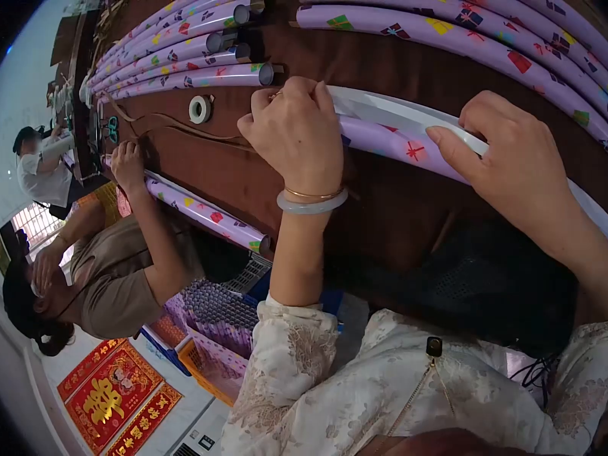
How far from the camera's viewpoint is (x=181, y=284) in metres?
0.56

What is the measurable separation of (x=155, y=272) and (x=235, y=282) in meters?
0.92

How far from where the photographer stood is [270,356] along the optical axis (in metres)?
0.23

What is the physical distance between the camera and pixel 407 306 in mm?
295

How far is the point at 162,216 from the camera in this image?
0.50 m

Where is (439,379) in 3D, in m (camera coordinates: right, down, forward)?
(0.145, 0.166, 0.182)

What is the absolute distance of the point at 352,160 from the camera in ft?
0.83

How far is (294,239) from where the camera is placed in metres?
0.23

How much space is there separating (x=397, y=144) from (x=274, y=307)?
23.9 centimetres

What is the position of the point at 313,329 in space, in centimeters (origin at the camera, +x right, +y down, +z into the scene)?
(1.1, 12.8, 27.4)

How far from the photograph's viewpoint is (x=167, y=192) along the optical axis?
417mm

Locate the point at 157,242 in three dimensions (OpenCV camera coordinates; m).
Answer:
(-0.356, 0.033, 0.482)

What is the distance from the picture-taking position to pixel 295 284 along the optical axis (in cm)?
27.2

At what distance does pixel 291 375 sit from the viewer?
0.22 m
